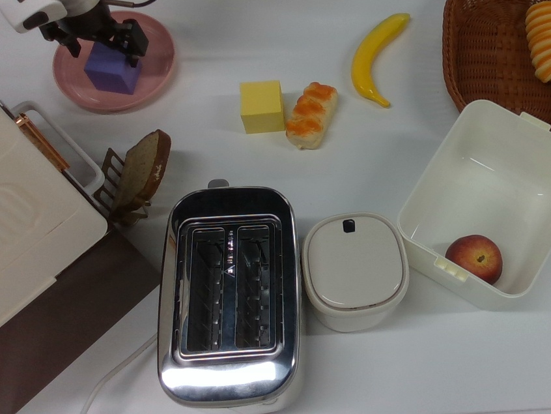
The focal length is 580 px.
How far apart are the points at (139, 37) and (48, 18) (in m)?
0.14
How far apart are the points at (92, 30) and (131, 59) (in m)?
0.10
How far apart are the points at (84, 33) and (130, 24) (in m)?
0.07
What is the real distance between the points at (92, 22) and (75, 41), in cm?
14.1
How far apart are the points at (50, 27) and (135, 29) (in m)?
0.13
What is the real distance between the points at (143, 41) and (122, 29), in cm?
5.0
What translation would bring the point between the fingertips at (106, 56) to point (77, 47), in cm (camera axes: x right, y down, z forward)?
-4.2, -1.3, -0.9
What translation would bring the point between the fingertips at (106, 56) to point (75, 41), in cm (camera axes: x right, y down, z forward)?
-4.0, -1.9, -1.9
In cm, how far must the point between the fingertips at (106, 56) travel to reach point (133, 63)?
5.1
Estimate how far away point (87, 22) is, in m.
0.79
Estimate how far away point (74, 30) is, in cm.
79.7
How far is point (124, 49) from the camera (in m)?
0.88
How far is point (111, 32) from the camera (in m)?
0.84
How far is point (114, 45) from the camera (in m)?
0.86
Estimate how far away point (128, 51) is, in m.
0.88
